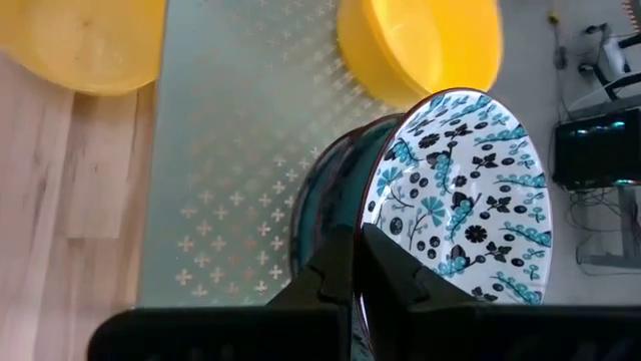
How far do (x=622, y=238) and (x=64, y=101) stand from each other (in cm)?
363.1

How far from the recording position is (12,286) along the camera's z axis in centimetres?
23.5

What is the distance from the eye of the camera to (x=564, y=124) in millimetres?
2606

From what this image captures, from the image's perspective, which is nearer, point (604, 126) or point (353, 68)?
point (353, 68)

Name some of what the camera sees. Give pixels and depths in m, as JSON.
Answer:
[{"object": "top patterned bowl", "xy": [463, 196], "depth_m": 0.171}]

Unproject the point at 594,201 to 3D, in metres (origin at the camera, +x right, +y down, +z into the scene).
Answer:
(2.309, 0.172, 2.755)

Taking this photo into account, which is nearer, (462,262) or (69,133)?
(462,262)

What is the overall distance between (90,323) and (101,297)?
2.0cm

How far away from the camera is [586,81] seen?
9.779 ft

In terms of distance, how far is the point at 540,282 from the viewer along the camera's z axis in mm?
153

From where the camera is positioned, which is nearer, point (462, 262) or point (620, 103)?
point (462, 262)

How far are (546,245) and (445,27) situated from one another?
0.584 feet

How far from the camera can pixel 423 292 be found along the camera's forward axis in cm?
6.2

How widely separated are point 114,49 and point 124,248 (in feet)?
0.564

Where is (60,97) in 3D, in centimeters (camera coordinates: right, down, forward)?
(-21.6, -6.8, 26.0)

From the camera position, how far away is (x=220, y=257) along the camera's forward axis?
0.537 feet

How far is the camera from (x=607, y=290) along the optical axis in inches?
106.68

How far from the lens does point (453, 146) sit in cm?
15.9
